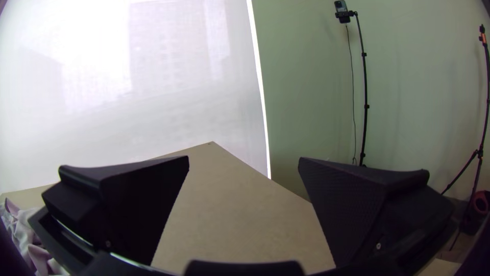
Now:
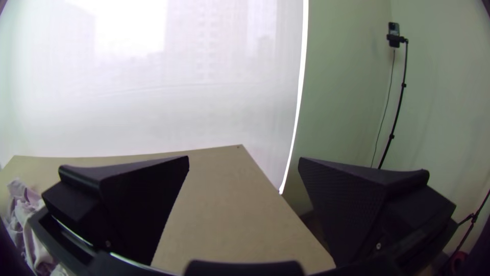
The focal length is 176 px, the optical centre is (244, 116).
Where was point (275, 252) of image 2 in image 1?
[262, 225]
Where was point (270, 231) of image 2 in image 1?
[252, 206]
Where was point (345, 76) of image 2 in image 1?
[303, 60]
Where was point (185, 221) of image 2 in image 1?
hidden
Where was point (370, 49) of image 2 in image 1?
[323, 31]
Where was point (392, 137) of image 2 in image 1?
[367, 107]
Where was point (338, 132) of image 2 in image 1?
[311, 116]
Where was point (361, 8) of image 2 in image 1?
out of view
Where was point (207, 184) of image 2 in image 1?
hidden
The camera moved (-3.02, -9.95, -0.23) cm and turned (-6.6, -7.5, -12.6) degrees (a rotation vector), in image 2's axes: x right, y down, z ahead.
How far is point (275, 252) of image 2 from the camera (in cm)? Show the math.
Same point in image 1: (262, 225)
Lens distortion: too large to triangulate
Depth ≈ 23.5 cm
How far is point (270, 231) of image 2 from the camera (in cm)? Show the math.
Same point in image 1: (252, 206)
Lens distortion: too large to triangulate
Depth ≈ 28.1 cm
